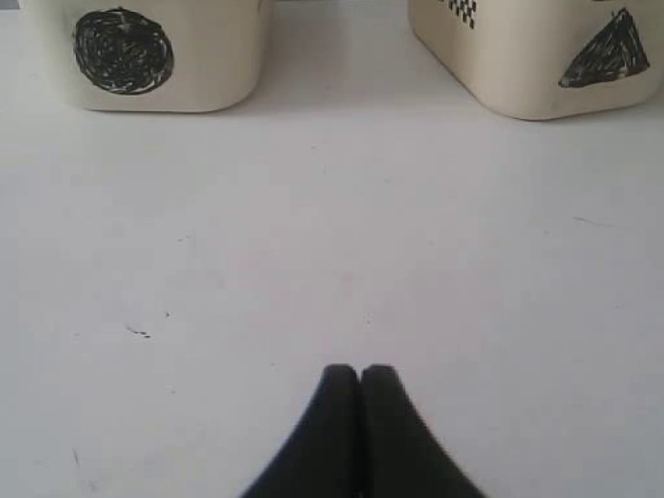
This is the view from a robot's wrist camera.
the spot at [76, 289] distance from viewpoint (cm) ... 33.6
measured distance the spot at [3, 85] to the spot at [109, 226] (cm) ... 22.9
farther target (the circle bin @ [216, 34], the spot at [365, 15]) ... spot at [365, 15]
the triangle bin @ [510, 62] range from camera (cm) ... 45.0
